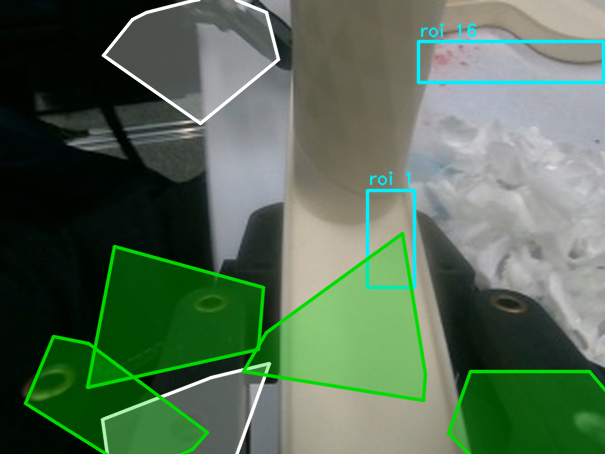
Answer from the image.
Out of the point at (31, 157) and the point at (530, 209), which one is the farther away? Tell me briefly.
the point at (31, 157)

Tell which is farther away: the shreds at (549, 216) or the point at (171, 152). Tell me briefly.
The point at (171, 152), by depth.

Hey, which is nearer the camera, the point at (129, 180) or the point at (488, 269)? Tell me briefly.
The point at (488, 269).

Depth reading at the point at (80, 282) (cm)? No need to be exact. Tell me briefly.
Estimated at 22 cm.

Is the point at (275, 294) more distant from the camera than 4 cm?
Yes

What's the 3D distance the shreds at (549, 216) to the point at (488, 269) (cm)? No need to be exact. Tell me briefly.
Roughly 5 cm.

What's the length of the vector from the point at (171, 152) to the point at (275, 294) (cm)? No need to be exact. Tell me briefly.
Around 123 cm.

